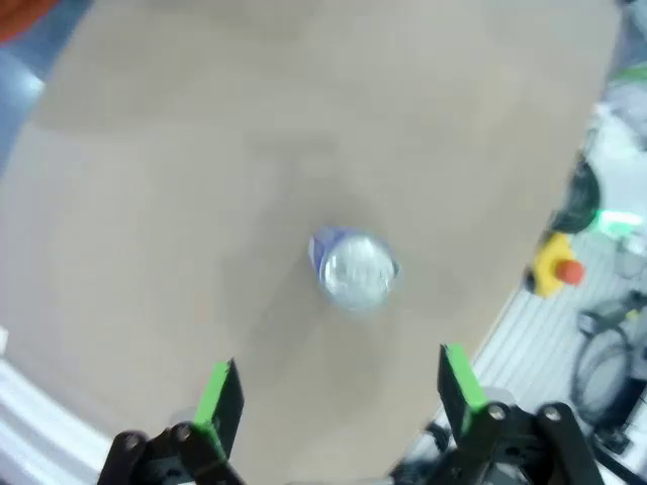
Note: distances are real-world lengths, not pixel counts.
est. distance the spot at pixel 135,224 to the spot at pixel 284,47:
9.0 in.
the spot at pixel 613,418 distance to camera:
23.4 in.
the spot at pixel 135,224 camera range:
13.1 in.
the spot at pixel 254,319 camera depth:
14.1 in.
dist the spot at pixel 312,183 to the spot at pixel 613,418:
33.8 in.
